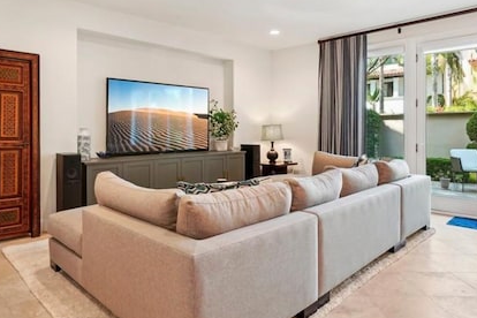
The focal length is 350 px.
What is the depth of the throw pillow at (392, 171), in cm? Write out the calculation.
Edges: (377, 173), (408, 166)
Actual span ≈ 30.2 cm
Span in pixels = √((408 − 377)² + (173 − 166)²) = 32 px
Distance = focal length × actual span / span in pixels = 350 × 30.2 / 32 = 330.3 cm
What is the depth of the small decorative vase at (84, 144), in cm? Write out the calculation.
Edges: (83, 127), (85, 160)
Actual span ≈ 39.9 cm
Span in pixels = √((85 − 83)² + (160 − 127)²) = 33 px
Distance = focal length × actual span / span in pixels = 350 × 39.9 / 33 = 423.2 cm
